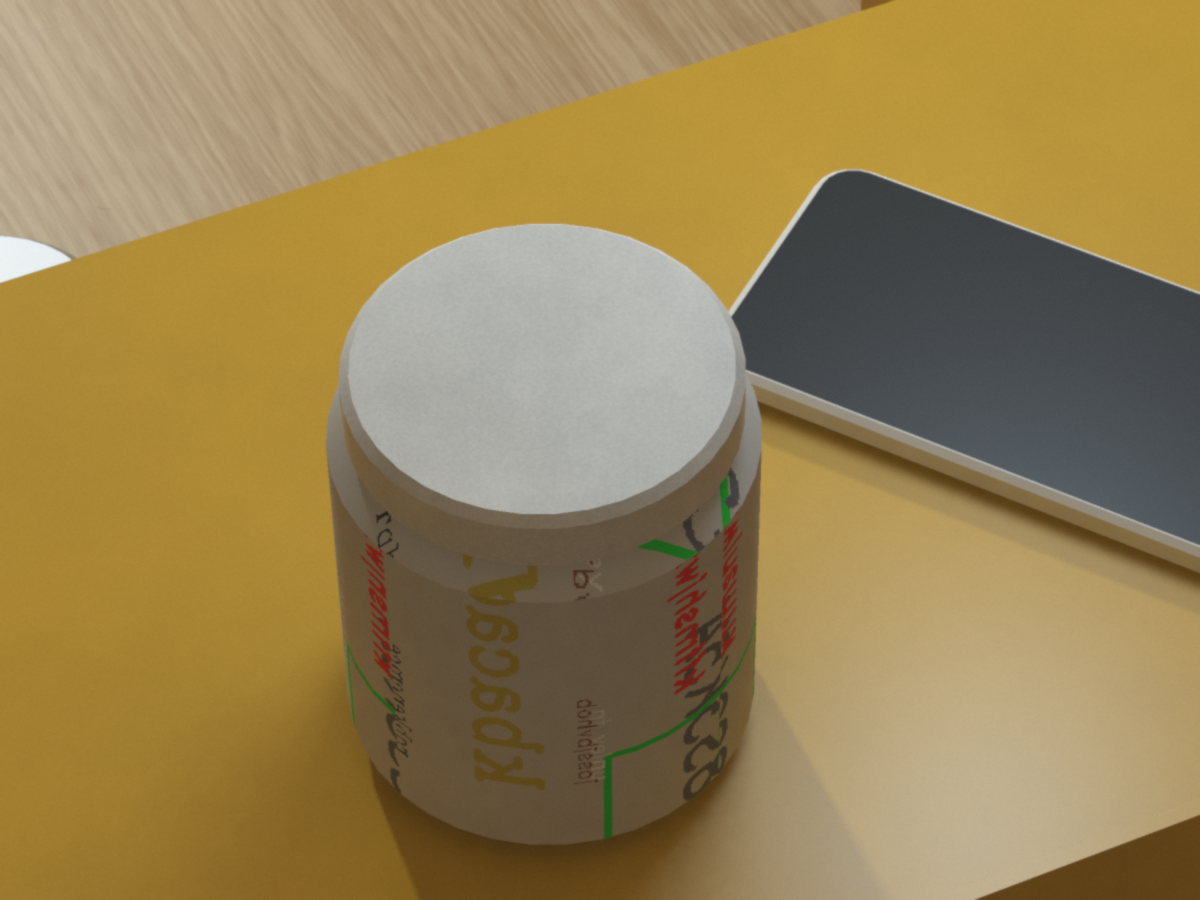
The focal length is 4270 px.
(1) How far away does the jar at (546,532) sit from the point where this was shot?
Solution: About 80.6 centimetres.
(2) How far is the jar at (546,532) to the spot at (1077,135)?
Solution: About 26.1 centimetres.
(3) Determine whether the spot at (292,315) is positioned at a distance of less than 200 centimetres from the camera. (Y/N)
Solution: Y.
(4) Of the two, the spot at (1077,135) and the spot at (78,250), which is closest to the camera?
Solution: The spot at (1077,135).
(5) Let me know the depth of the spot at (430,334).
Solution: About 83.5 centimetres.
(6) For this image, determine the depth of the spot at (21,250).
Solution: About 142.1 centimetres.
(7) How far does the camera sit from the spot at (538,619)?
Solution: About 82.1 centimetres.
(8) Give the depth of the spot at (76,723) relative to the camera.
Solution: About 90.7 centimetres.
